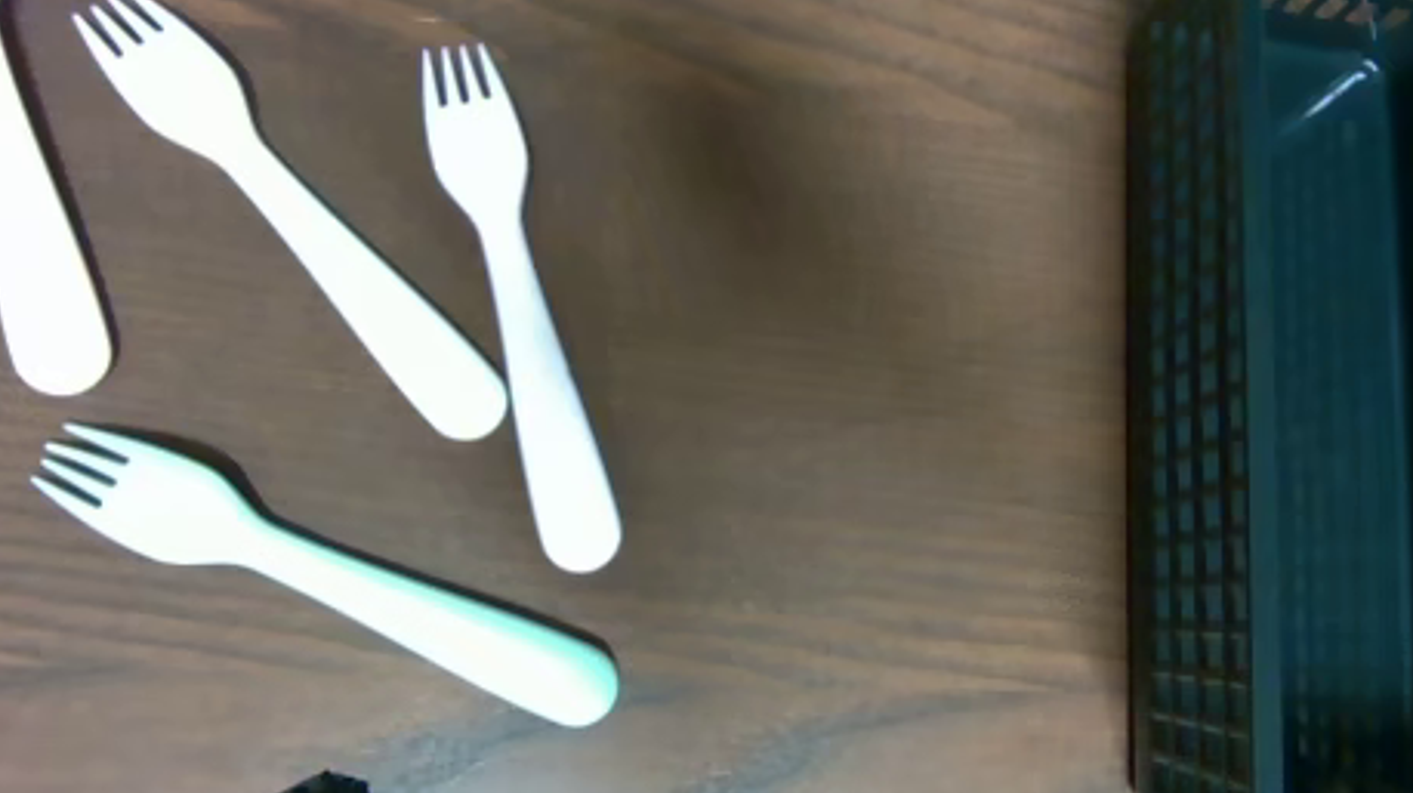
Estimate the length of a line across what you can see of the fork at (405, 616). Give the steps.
True size ≈ 15.8 cm
Opposite edges: (47, 451), (607, 710)
Size in pixels = √((607 - 47)² + (710 - 451)²) = 617 px
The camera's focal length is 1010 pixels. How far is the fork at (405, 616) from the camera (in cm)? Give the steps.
Distance = focal length × true size / size in pixels = 1010 × 15.8 / 617 = 25.9 cm
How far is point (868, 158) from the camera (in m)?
0.32
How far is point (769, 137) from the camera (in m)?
0.31
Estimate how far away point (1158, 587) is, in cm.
29.1
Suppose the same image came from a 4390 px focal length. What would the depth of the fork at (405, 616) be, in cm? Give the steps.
Distance = focal length × true size / size in pixels = 4390 × 15.8 / 617 = 112.4 cm
